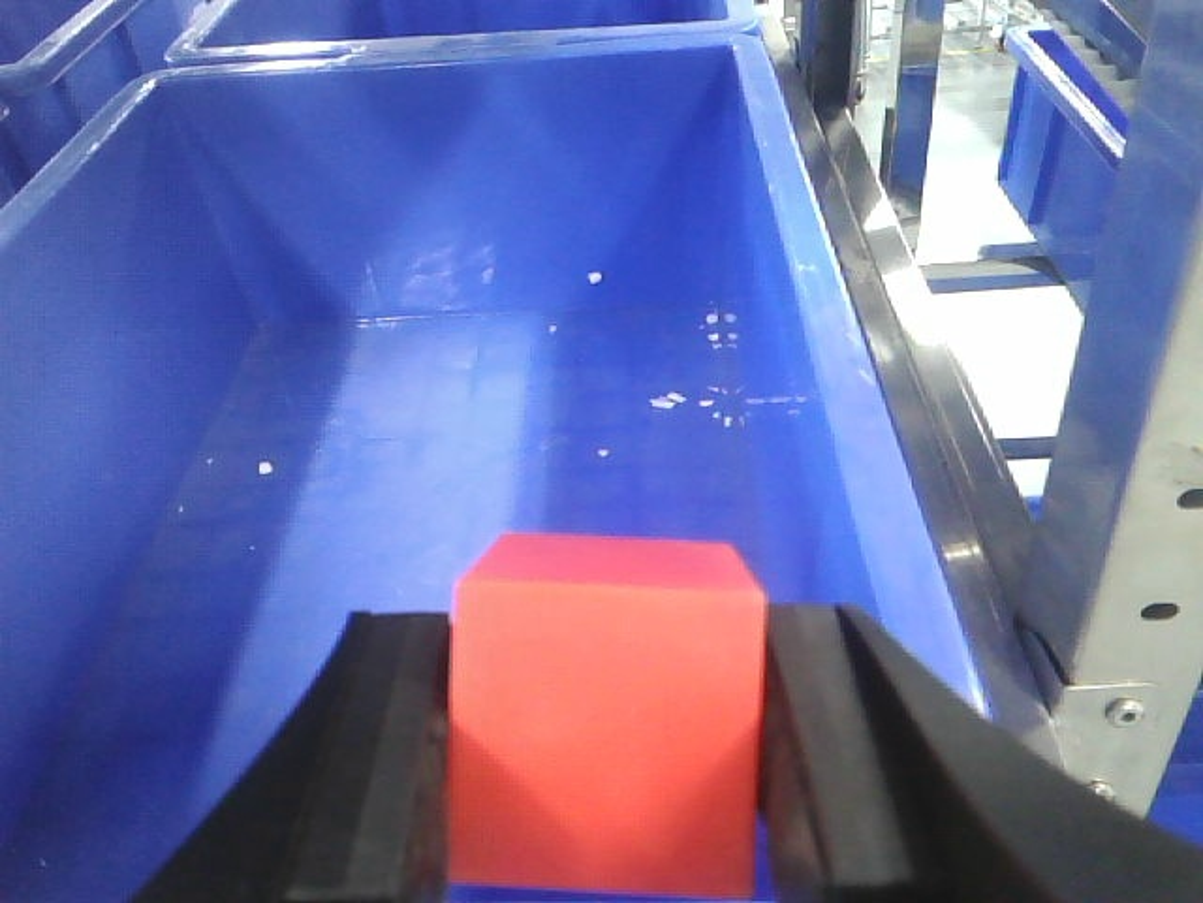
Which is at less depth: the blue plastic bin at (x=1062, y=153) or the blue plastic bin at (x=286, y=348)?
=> the blue plastic bin at (x=286, y=348)
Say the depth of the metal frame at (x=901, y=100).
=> approximately 90.5 cm
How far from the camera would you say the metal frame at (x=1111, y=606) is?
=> approximately 32.7 cm
